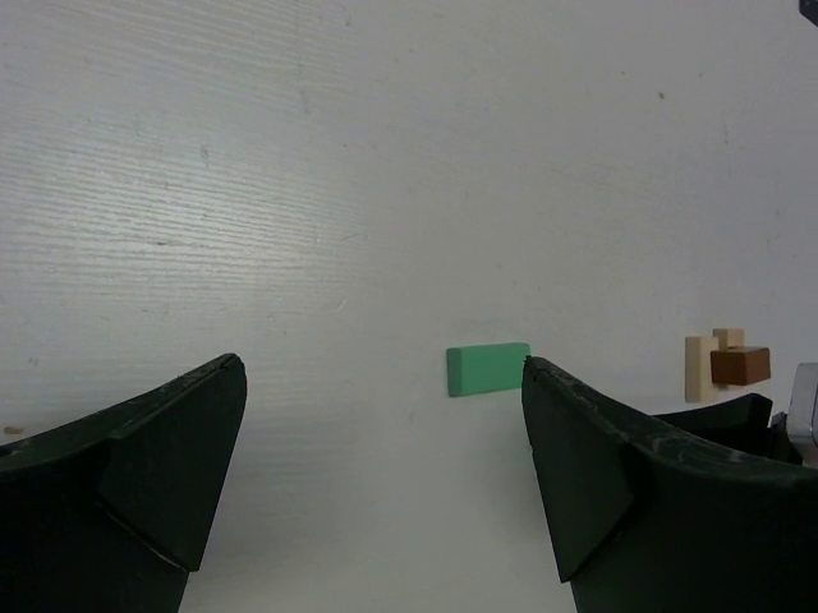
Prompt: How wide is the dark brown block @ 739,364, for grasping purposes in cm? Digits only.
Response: 3.3

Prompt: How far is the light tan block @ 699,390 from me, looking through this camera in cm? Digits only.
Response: 45.2

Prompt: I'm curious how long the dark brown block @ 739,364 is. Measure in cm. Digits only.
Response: 5.1

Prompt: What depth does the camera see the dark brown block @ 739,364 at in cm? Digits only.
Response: 43.7

